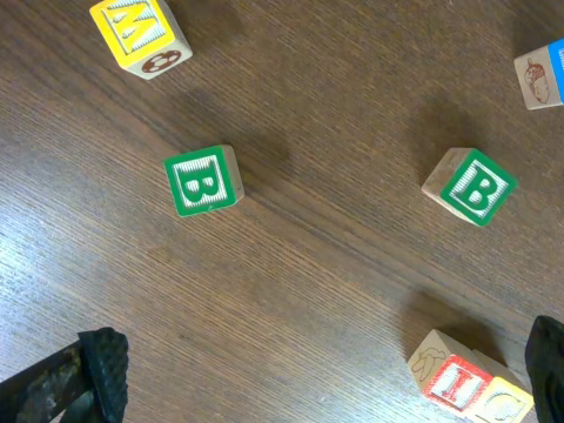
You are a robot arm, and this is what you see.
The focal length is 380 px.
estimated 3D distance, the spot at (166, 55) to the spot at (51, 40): 7.2 cm
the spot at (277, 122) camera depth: 21.5 cm
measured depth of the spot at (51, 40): 21.5 cm
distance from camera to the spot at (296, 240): 22.6 cm
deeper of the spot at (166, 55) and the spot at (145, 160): The spot at (145, 160)
